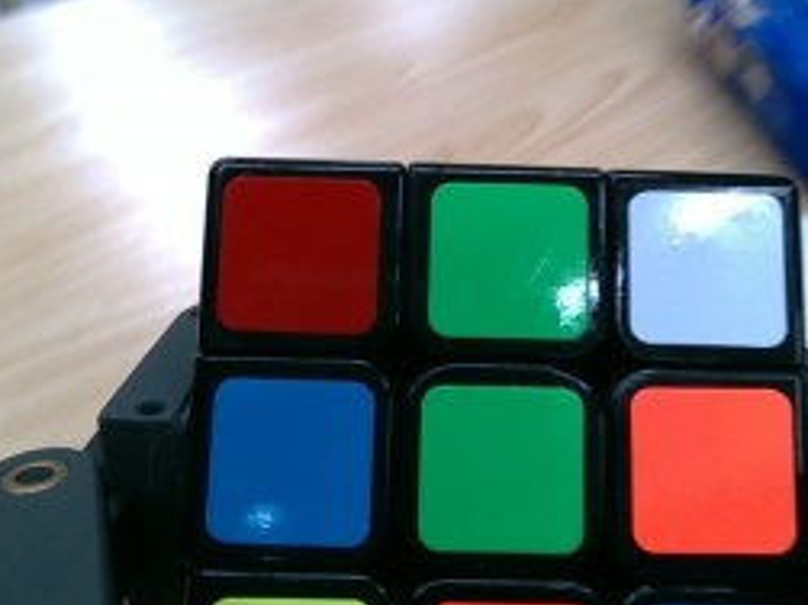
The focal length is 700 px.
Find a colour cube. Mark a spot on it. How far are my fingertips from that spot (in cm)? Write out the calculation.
Where the fingertips would meet: at (451, 343), depth ~ 11.2 cm
Colour cube: at (500, 526), depth ~ 7.1 cm
Forward = object depth - fingertip depth = 7.1 - 11.2 = -4.1 cm
Right of the fingertips ~ 0.1 cm
Down from the fingertips ~ 1.8 cm
Total distance = sqrt(forward**2 + right**2 + down**2) = sqrt((-4.1)**2 + 0.1**2 + 1.8**2) = 4.5 cm
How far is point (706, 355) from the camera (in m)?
0.072
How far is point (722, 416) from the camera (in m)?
0.071
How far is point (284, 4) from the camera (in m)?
0.359
